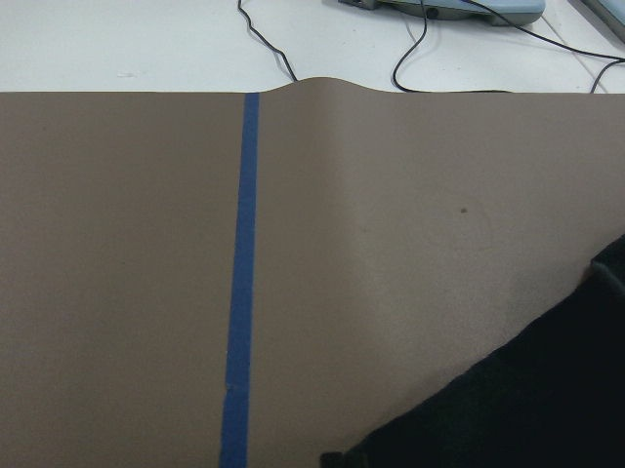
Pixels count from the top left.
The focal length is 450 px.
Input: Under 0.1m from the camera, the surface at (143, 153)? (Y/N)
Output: N
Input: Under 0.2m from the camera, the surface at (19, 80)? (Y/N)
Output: N
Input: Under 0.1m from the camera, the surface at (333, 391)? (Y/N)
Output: N
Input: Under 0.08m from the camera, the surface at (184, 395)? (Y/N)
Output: N
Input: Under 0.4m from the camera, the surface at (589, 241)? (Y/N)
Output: Y
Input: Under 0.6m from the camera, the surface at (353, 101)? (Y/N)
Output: Y
